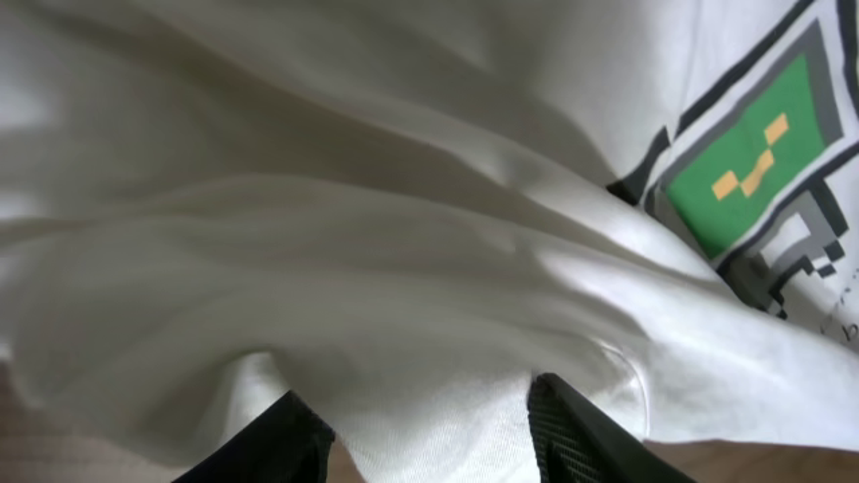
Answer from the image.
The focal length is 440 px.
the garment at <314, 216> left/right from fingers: left 0.029 metres
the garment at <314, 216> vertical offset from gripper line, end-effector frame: up 0.030 metres
